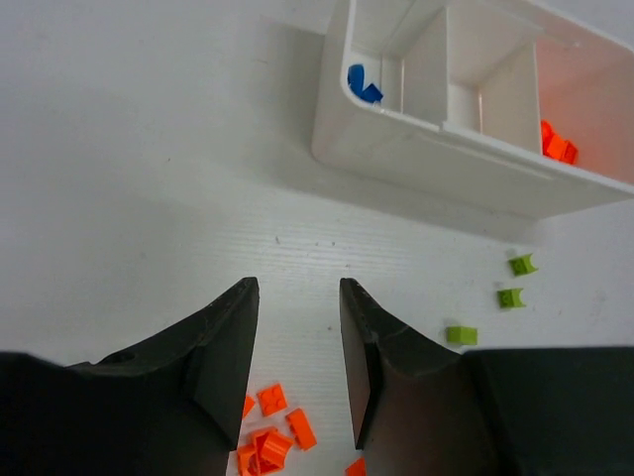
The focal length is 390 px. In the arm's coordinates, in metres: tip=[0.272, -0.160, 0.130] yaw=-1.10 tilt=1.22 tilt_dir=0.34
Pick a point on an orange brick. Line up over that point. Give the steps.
Orange brick: at (271, 397)
Where the gripper would land: (249, 319)
Offset right in the picture ≈ 0.017 m
Offset up in the picture ≈ -0.049 m
Picture right, in the arm's axes = (cos(yaw), sin(yaw)) = (cos(-1.10), sin(-1.10)) = (0.454, -0.891)
Picture up, in the arm's axes = (-sin(yaw), cos(yaw)) = (0.891, 0.454)
Move = offset right × picture right + offset up × picture up = 0.017 × (0.454, -0.891) + (-0.049) × (0.891, 0.454) = (-0.036, -0.037) m
Target = tip + move = (0.272, -0.160) + (-0.036, -0.037) = (0.236, -0.197) m
Distance to move = √((-0.036)² + (-0.037)²) = 0.052 m
Already lined up (within 0.02 m)? 0.052 ≥ 0.02, so no
